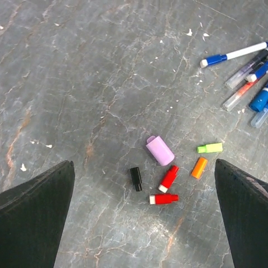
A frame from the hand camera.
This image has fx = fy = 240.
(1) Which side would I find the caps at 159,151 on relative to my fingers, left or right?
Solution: right
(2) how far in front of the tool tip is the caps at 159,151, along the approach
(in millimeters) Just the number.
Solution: 115
